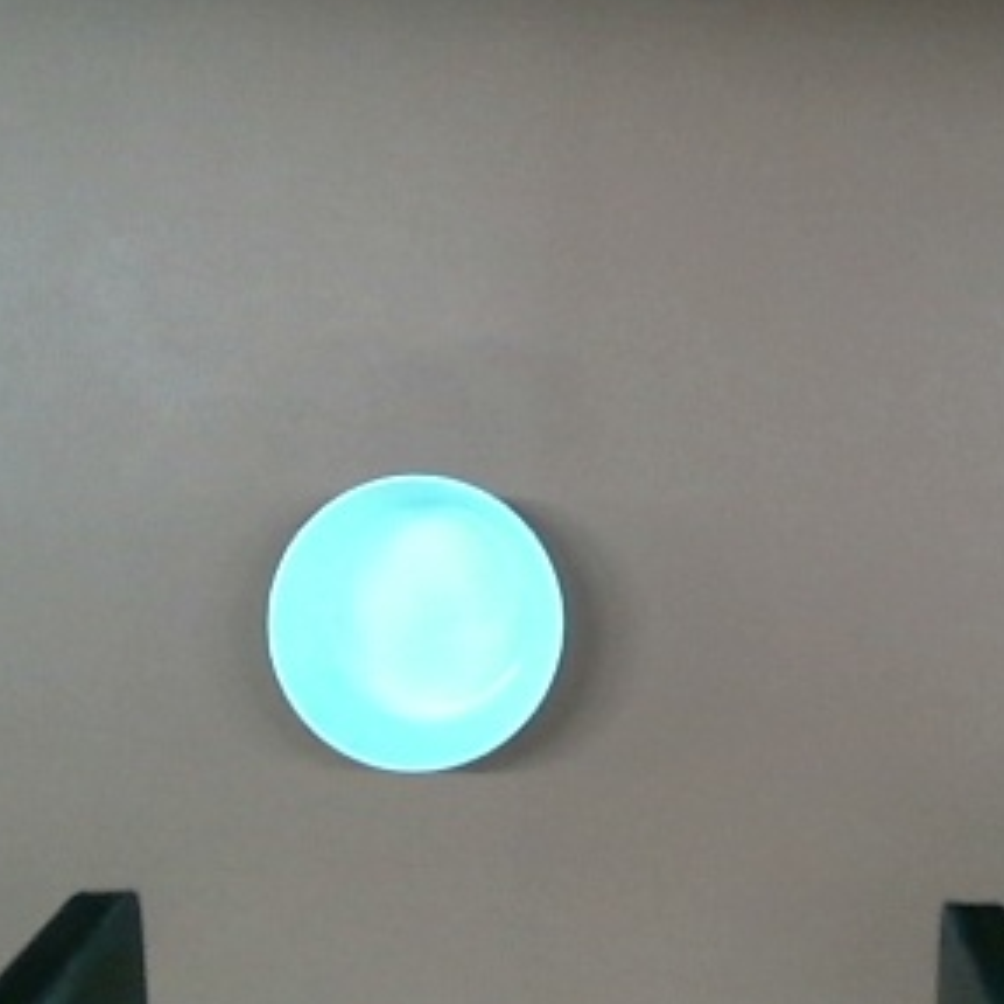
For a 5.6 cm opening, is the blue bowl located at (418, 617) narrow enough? no
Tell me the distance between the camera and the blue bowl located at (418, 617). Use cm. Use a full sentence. Relative to the camera, the blue bowl located at (418, 617) sits at a depth of 58 cm.
